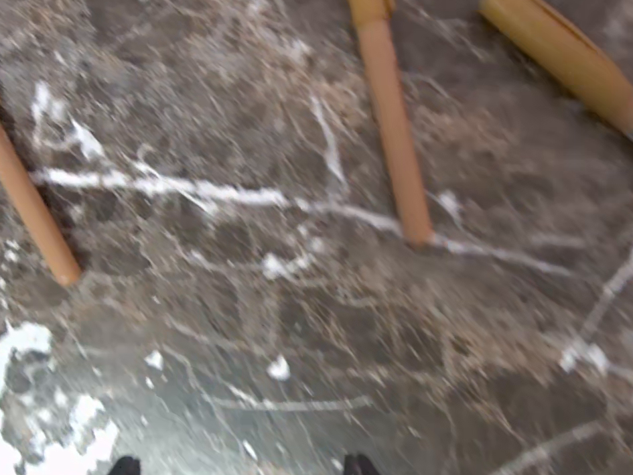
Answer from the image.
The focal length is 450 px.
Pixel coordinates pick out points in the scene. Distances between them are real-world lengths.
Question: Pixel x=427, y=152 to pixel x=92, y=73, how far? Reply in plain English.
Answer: Measured in 3D, the distance from pixel x=427, y=152 to pixel x=92, y=73 is 146 mm.

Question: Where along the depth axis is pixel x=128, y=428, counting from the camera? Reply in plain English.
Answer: The distance from the camera to pixel x=128, y=428 comes out to 188 mm.

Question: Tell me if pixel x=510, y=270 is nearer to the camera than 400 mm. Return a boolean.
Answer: True

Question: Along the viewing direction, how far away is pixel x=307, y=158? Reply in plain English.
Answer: Judging by eye, pixel x=307, y=158 is 183 mm from the camera.

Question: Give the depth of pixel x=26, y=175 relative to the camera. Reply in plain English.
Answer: The distance from the camera to pixel x=26, y=175 is 177 mm.

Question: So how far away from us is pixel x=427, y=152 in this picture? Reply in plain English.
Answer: From the lens, pixel x=427, y=152 is about 183 mm away.

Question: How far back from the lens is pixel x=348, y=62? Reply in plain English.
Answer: Pixel x=348, y=62 sits 181 mm from the camera.

